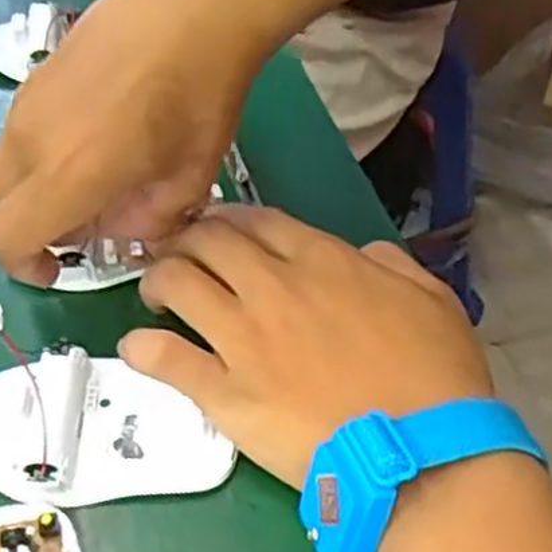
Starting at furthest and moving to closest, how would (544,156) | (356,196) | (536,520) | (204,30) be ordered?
(544,156)
(356,196)
(204,30)
(536,520)

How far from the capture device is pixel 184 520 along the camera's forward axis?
1.002ft

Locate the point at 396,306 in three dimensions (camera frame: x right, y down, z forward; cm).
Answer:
(3.9, 1.0, 30.2)

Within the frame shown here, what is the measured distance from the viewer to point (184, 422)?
12.77 inches

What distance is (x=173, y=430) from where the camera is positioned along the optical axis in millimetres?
323

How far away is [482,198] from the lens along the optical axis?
4.899 feet

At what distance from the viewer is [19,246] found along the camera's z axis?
0.996 ft

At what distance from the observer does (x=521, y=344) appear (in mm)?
1297

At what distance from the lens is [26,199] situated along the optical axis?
29.2cm

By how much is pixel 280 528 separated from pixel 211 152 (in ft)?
0.42

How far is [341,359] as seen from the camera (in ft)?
0.94

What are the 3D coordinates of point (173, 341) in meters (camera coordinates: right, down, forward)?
(-0.035, 0.022, 0.306)

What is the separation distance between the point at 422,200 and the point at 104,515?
3.387 feet

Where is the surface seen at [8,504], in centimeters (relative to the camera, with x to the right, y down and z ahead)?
(-9.0, 7.7, 30.6)

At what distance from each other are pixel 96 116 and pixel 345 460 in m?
0.13

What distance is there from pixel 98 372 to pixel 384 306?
11.3 centimetres

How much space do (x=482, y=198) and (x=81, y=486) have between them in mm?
1264

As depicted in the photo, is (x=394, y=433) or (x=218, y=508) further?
(x=218, y=508)

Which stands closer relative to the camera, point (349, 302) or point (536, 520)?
point (536, 520)

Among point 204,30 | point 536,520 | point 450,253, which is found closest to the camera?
point 536,520

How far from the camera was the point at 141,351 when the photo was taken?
1.007 ft

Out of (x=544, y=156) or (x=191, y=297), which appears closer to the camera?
(x=191, y=297)

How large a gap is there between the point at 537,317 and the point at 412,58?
578mm
